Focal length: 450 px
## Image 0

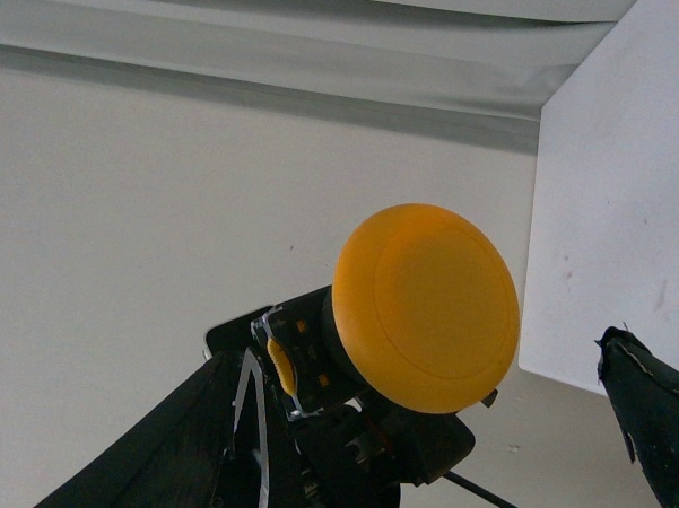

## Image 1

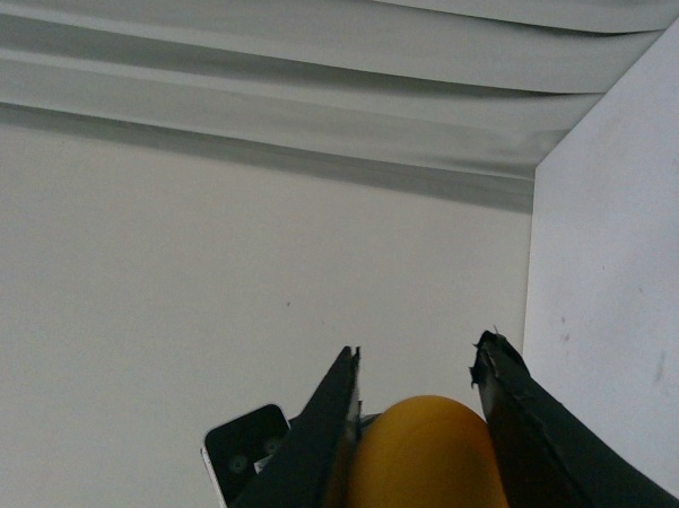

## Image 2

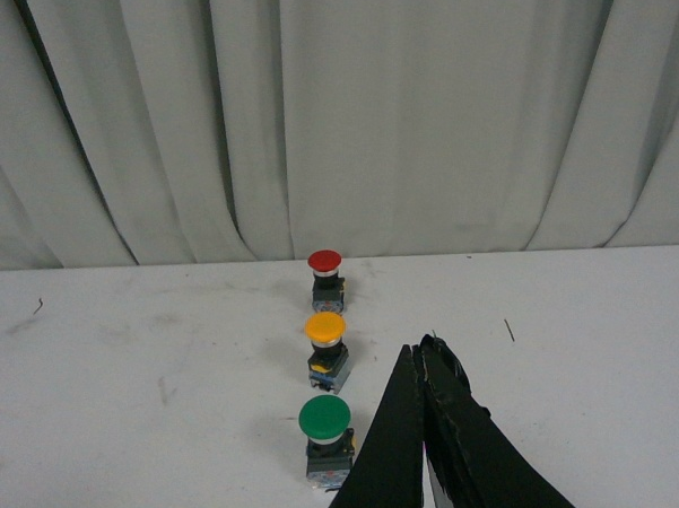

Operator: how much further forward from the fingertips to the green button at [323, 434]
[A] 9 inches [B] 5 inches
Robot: B
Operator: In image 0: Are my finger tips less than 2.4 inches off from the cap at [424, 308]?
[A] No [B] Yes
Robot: B
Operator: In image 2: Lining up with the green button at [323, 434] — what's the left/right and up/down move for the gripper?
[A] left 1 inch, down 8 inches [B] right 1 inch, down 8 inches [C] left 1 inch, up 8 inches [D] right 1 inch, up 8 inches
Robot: A
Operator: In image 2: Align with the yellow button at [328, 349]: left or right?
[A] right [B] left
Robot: B
